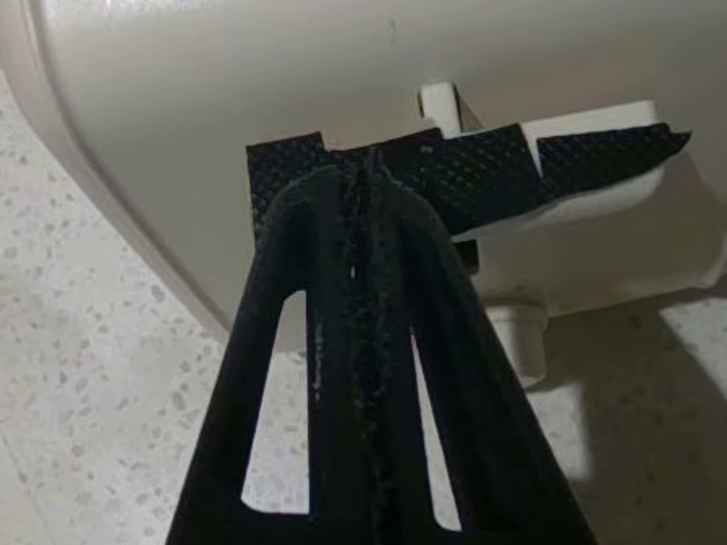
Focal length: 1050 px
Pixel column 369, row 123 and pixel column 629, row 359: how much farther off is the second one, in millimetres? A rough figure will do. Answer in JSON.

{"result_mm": 135}

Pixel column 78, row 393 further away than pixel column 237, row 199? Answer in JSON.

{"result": true}

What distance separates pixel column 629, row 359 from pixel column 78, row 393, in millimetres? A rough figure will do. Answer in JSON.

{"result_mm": 153}

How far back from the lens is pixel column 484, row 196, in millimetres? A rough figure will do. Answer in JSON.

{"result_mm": 141}

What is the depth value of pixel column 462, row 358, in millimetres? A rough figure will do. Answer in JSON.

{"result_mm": 100}

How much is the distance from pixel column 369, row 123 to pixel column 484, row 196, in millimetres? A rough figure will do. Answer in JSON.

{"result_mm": 20}

